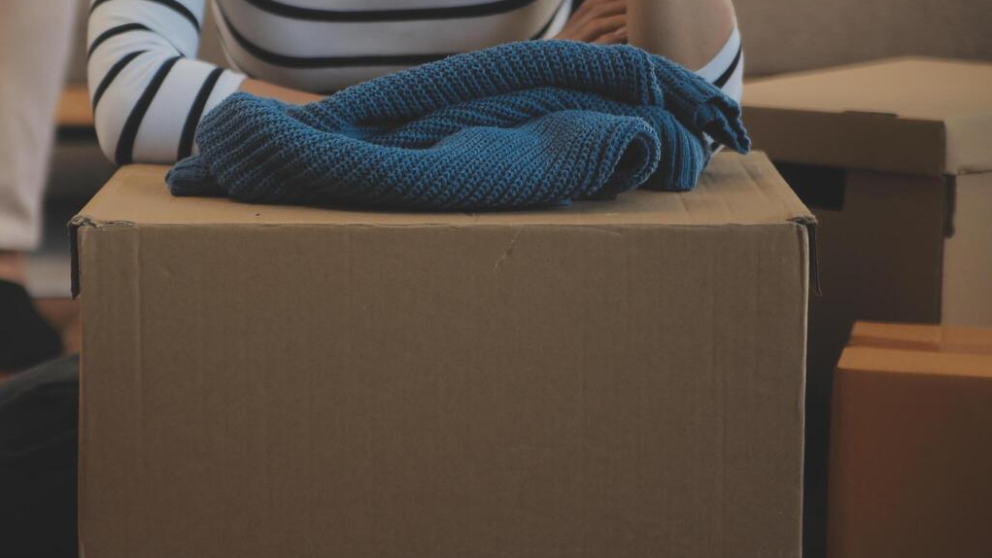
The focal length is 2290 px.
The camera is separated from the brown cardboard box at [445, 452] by 1.58 m.
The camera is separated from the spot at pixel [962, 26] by 2.66 m.
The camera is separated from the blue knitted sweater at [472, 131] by 1.60 m.
